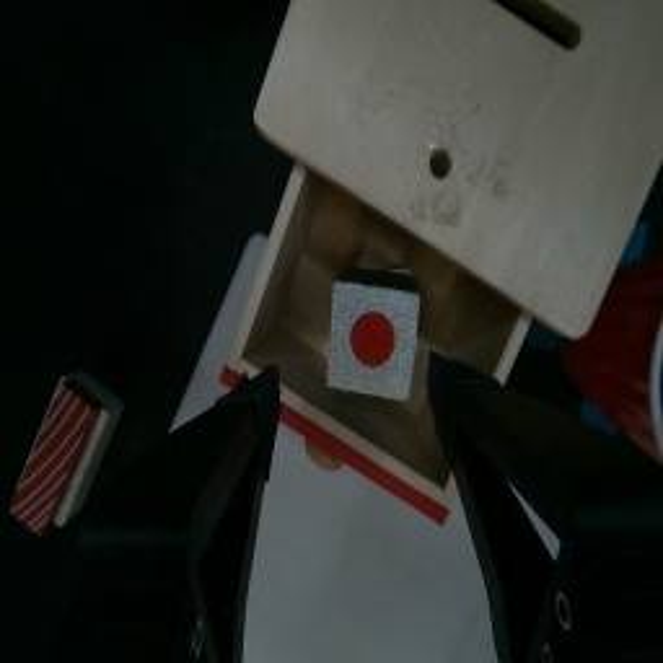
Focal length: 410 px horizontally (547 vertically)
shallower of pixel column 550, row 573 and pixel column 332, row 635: Pixel column 550, row 573.
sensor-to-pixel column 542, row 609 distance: 83 mm.
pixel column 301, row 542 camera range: 278 mm.
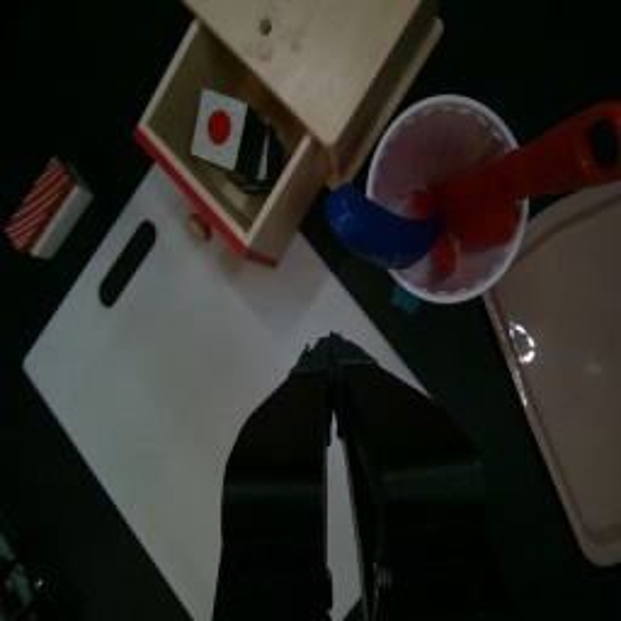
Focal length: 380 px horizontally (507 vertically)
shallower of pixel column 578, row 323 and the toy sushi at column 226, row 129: The toy sushi at column 226, row 129.
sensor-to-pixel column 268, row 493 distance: 71 mm.
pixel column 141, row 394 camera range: 371 mm.
